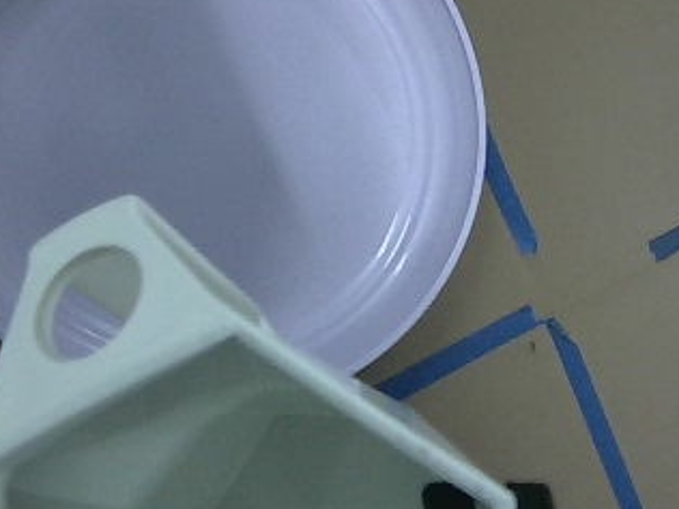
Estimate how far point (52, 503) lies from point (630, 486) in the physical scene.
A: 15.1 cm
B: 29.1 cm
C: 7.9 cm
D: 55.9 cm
B: 29.1 cm

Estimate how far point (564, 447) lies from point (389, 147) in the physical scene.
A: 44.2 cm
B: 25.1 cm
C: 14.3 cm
C: 14.3 cm

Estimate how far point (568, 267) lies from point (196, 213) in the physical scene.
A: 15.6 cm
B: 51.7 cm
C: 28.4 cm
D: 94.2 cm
A: 15.6 cm

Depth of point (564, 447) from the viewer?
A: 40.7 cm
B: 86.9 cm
A: 40.7 cm

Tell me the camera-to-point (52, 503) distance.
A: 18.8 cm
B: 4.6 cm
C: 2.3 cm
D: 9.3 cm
A: 18.8 cm

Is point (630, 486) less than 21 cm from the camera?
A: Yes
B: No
B: No

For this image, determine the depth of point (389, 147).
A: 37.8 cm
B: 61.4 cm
A: 37.8 cm

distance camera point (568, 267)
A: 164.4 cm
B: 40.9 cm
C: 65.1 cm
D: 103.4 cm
B: 40.9 cm

